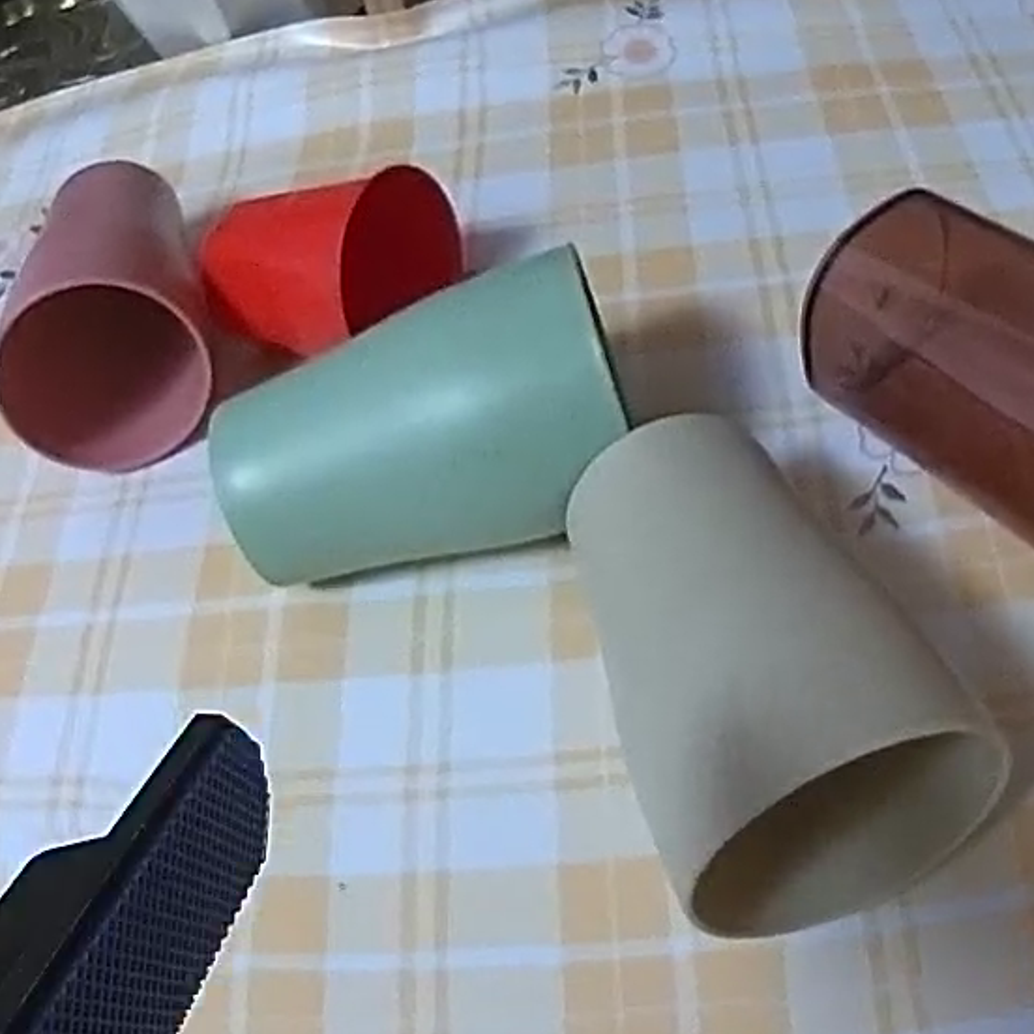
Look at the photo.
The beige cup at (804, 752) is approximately six centimetres in width.
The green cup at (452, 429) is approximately six centimetres in width.
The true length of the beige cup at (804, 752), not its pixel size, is twelve centimetres.
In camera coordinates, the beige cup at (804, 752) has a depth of twenty centimetres.
